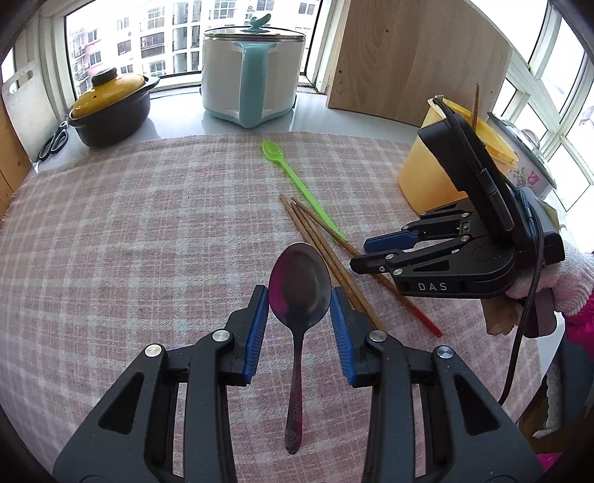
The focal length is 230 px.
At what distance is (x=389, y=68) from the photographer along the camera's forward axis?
1.179ft

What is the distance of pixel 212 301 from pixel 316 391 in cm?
11.3

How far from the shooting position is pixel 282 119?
35.5 centimetres

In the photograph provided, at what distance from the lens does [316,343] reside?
0.569 ft

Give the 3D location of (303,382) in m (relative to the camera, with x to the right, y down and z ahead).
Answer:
(0.004, 0.116, 0.153)

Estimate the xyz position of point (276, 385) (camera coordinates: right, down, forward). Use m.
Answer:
(-0.016, 0.116, 0.148)

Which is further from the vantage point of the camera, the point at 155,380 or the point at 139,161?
the point at 139,161

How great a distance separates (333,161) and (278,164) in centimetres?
8.0

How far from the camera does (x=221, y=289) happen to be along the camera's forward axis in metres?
0.18

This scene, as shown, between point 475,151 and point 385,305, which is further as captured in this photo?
point 385,305

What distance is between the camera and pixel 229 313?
6.88 inches

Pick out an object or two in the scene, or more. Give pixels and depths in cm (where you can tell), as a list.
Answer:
- metal spoon (299, 294): 11.8 cm
- pink checked cloth (129, 230): 19.3 cm
- yellow utensil holder (424, 171): 24.6 cm
- yellow lid (110, 90)

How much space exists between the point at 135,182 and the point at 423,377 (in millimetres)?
321

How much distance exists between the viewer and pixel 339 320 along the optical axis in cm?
9.3

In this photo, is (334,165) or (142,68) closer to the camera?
(334,165)

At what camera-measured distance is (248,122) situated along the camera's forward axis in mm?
289

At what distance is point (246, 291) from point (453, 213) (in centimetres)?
19.7

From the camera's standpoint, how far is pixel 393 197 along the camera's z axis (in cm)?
29.0
